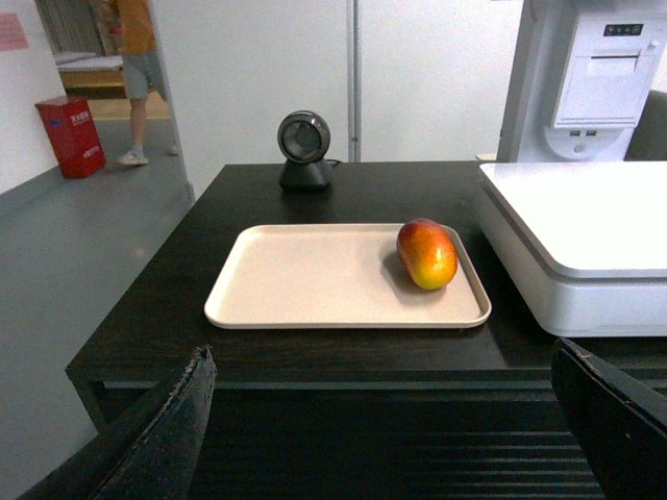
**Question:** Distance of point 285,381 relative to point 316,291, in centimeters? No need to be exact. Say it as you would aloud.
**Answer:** thirteen centimetres

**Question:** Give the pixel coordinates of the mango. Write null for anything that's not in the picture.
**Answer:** 426,254

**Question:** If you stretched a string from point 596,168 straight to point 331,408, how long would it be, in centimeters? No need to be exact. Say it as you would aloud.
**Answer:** forty-seven centimetres

